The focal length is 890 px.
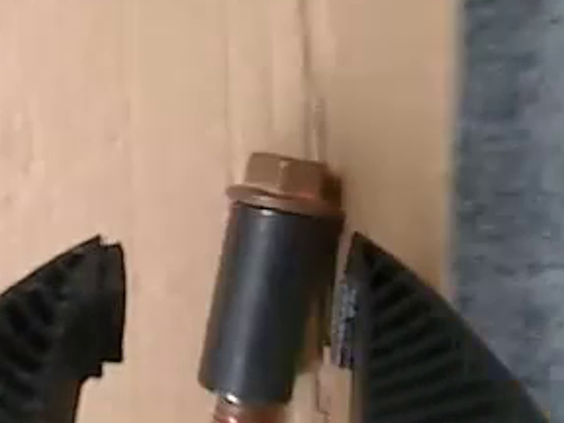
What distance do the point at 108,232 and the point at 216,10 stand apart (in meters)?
0.048

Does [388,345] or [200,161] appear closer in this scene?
[388,345]

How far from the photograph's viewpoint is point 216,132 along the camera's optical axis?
0.565ft

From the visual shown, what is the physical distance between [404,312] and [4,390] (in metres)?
0.051

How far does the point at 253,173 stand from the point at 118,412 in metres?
0.054

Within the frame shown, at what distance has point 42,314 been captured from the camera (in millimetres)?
114

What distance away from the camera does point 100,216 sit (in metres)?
0.172

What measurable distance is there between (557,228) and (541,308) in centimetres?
1.5

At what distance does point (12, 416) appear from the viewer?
9.6 centimetres

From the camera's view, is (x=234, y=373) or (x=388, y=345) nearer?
(x=388, y=345)

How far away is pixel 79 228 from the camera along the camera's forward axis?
17.2cm

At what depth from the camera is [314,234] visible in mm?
166

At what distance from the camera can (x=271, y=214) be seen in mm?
164

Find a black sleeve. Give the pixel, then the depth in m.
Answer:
[265, 308], 0.165 m

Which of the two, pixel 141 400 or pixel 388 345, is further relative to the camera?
pixel 141 400

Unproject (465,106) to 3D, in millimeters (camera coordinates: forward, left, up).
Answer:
(174, -35, 20)

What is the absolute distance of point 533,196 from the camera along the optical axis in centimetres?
17.3

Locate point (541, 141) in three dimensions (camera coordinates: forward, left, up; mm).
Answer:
(172, -48, 13)
